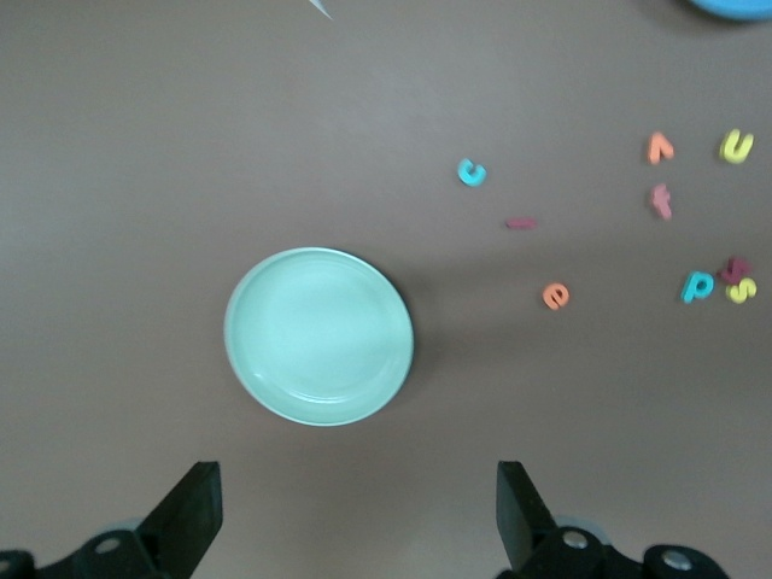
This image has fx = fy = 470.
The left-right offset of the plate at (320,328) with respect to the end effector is 6.5 centimetres left.
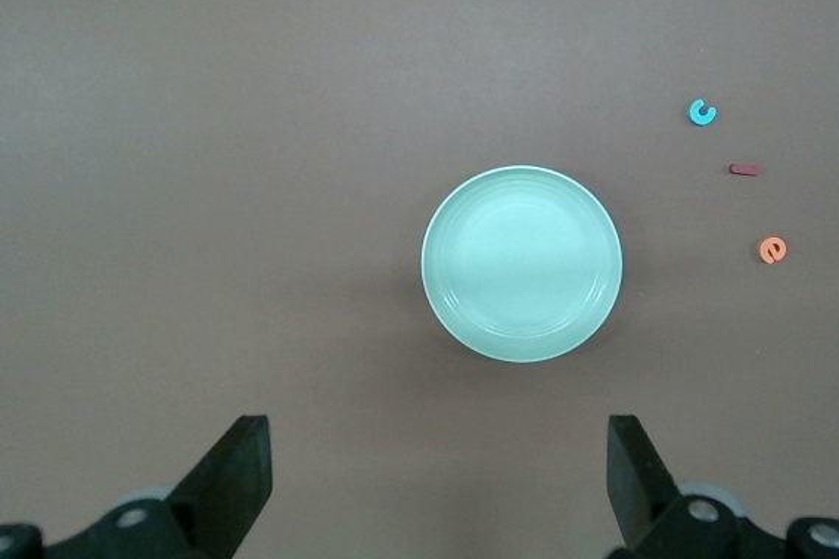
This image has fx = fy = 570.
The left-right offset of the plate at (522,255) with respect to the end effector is 5.6 centimetres right.
